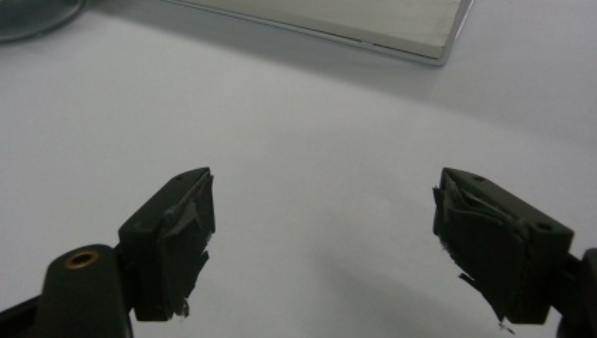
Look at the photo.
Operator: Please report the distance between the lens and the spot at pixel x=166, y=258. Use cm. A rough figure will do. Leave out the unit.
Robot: 7
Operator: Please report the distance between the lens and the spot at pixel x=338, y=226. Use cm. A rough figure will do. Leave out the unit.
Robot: 16
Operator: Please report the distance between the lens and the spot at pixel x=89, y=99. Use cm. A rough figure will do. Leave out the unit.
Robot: 23
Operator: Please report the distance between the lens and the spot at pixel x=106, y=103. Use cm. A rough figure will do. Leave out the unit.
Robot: 23
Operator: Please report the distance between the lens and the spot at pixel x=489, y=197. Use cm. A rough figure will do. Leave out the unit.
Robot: 7
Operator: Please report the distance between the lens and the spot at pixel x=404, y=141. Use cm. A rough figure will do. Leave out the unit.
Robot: 19
